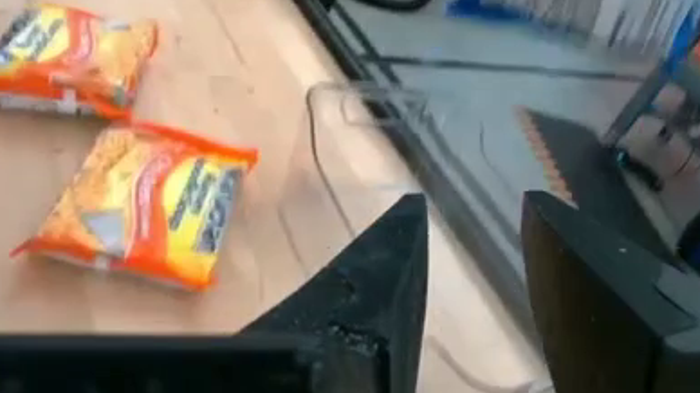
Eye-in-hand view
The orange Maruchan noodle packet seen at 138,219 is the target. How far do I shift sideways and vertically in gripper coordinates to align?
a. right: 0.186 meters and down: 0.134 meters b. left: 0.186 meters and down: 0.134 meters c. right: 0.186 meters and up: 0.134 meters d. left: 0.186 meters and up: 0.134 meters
b
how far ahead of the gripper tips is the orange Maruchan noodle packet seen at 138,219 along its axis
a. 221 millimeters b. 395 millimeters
a
